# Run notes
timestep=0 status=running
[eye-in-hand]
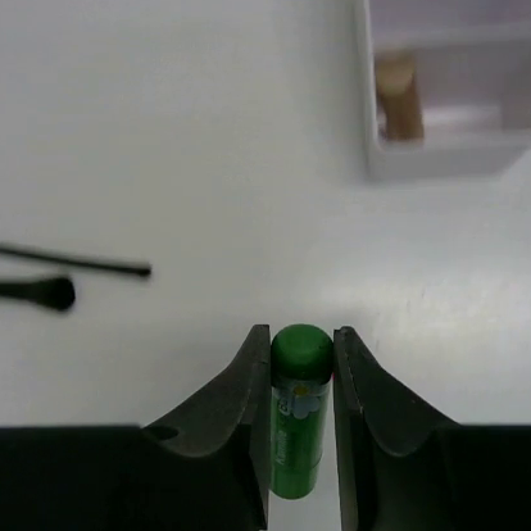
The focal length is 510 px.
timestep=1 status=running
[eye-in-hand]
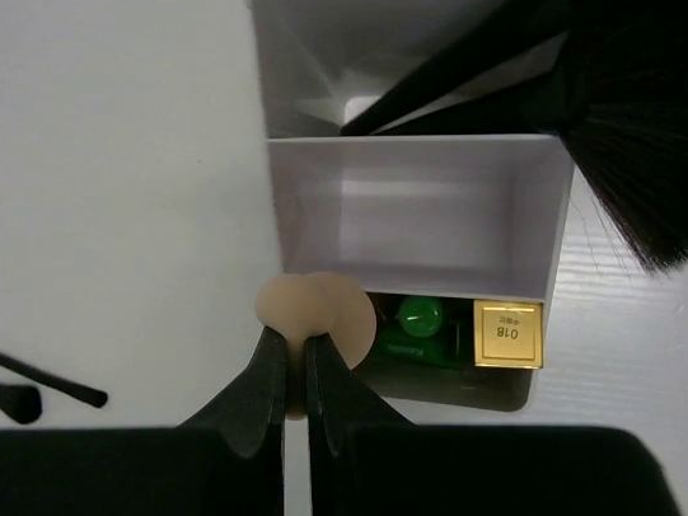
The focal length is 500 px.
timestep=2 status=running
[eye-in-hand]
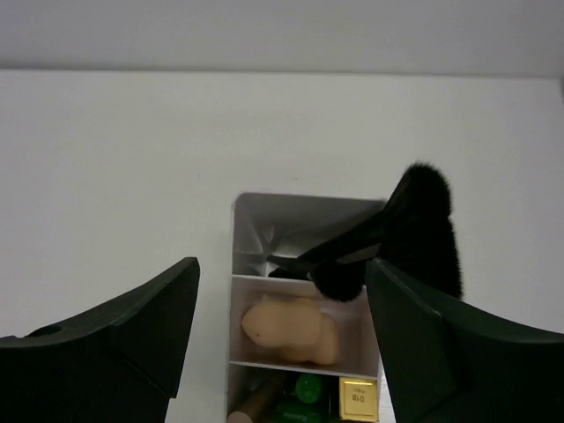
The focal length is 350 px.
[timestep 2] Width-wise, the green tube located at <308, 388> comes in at 1.8 cm.
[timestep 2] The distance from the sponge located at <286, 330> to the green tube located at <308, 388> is 3.8 cm.
